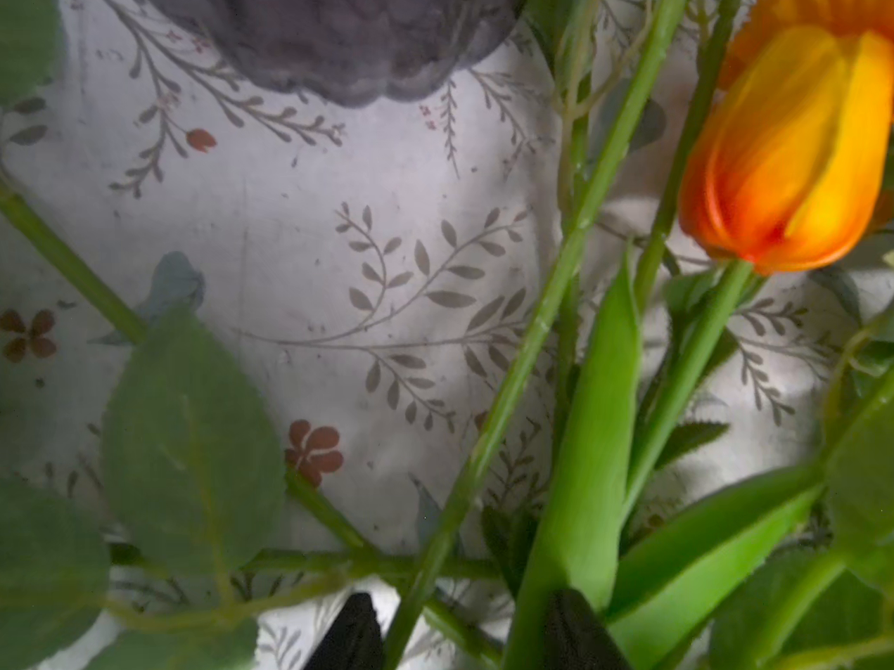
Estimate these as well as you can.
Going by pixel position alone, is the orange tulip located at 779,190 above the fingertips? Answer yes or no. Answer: yes
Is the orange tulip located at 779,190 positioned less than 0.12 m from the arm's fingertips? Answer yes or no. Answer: yes
